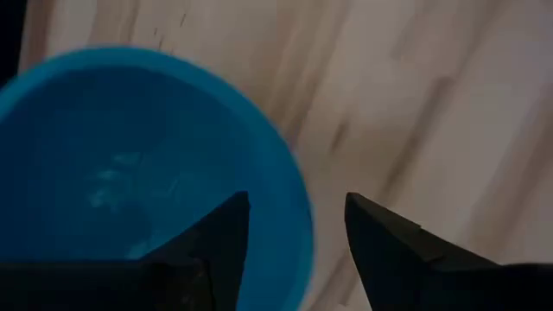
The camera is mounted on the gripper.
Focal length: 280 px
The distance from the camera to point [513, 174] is 16 centimeters.
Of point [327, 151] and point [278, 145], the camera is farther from point [327, 151].
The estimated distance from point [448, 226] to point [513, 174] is 5 centimeters.
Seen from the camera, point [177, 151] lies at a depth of 16 centimeters.
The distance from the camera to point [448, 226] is 17 centimeters.
